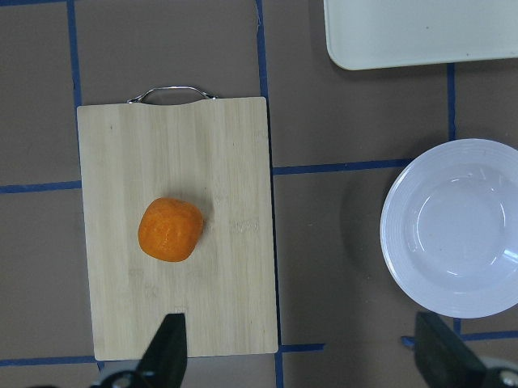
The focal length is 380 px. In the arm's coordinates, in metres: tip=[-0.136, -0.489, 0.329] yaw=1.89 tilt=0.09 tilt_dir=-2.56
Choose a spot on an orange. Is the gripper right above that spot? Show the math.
Orange: at (171, 224)
Going straight down, the gripper lands at: (278, 231)
Gap right in the picture ≈ -0.125 m
Gap up in the picture ≈ 0.019 m
Picture right, in the arm's axes = (cos(yaw), sin(yaw)) = (cos(1.89), sin(1.89)) = (-0.314, 0.949)
Picture up, in the arm's axes = (-sin(yaw), cos(yaw)) = (-0.949, -0.314)
Move = gap right × picture right + gap up × picture up = -0.125 × (-0.314, 0.949) + 0.019 × (-0.949, -0.314) = (0.021, -0.125) m
Target = tip + move = (-0.136, -0.489) + (0.021, -0.125) = (-0.115, -0.614) m
Length of the move = √(0.021² + (-0.125)²) = 0.127 m
Lined up (within 0.02 m)? 0.127 ≥ 0.02, so no
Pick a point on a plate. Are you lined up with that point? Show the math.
Plate: at (448, 228)
Going straight down, the gripper lands at: (278, 231)
Gap right in the picture ≈ 0.224 m
Gap up in the picture ≈ 0.000 m
Picture right, in the arm's axes = (cos(yaw), sin(yaw)) = (cos(1.89), sin(1.89)) = (-0.314, 0.949)
Picture up, in the arm's axes = (-sin(yaw), cos(yaw)) = (-0.949, -0.314)
Move = gap right × picture right + gap up × picture up = 0.224 × (-0.314, 0.949) + 0.000 × (-0.949, -0.314) = (-0.070, 0.213) m
Target = tip + move = (-0.136, -0.489) + (-0.070, 0.213) = (-0.206, -0.276) m
Length of the move = √((-0.070)² + 0.213²) = 0.224 m
Lined up (within 0.02 m)? 0.224 ≥ 0.02, so no
